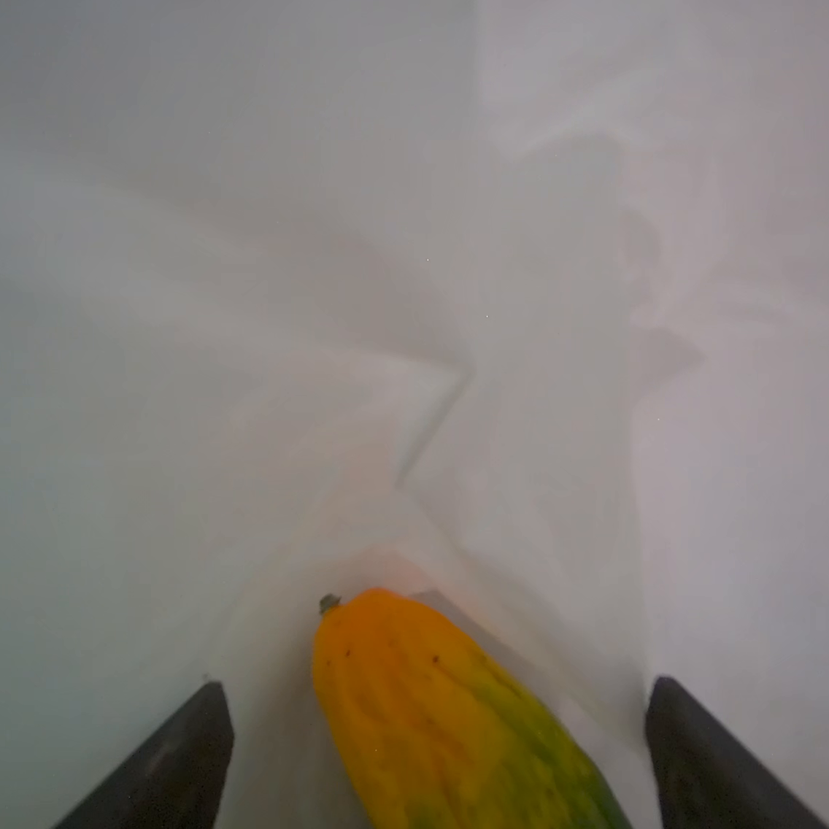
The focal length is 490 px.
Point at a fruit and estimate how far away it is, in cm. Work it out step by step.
Location: (482, 792)
Edges: (366, 809), (543, 705)
Size in pixels = sqrt((543 - 366)^2 + (809 - 705)^2) = 205 px
True size ≈ 4.3 cm
Distance from the camera = focal length * true size / size in pixels = 490 * 4.3 / 205 = 10.3 cm
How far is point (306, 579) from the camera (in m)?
0.15
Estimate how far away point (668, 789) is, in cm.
8.7
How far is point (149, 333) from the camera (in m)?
0.16
